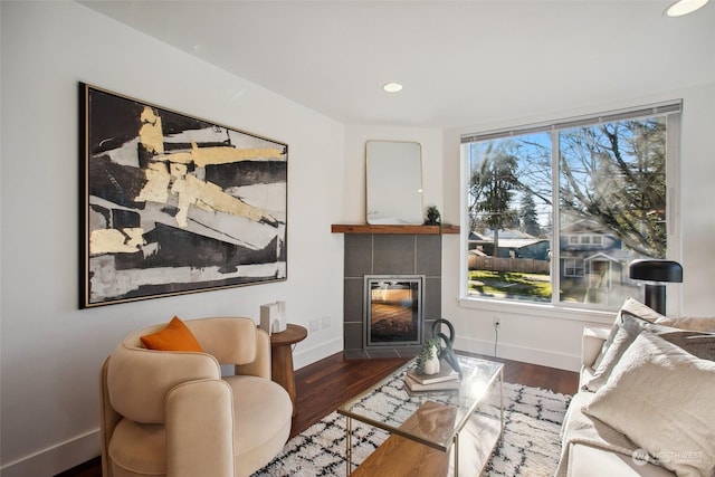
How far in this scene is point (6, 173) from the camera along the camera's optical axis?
161cm

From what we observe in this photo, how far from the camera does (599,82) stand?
2.70 meters

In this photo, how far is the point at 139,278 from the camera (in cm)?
207

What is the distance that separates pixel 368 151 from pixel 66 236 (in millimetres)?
2724

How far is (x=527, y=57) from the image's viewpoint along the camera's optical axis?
2.34m

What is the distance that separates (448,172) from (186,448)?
135 inches

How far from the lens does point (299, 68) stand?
253 cm

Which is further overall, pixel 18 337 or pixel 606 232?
pixel 606 232

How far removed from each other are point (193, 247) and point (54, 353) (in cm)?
89

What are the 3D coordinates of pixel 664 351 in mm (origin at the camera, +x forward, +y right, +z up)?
(1363, 1194, -439)

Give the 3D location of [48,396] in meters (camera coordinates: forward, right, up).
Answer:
(1.75, -1.54, -0.79)

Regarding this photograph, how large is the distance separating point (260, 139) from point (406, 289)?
2.14 meters

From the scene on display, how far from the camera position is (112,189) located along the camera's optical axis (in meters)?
1.94

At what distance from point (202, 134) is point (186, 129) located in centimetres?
12

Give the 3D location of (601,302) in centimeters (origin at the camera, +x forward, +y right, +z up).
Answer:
(321, 224, -58)

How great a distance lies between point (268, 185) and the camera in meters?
2.88

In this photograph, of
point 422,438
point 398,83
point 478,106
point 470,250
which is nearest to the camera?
point 422,438

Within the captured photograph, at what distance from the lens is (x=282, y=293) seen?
3053 millimetres

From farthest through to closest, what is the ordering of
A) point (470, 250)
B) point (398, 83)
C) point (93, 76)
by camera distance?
point (470, 250), point (398, 83), point (93, 76)

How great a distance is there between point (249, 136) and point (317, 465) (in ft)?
7.45

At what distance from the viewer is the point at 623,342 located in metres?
1.67

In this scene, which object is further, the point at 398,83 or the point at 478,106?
the point at 478,106
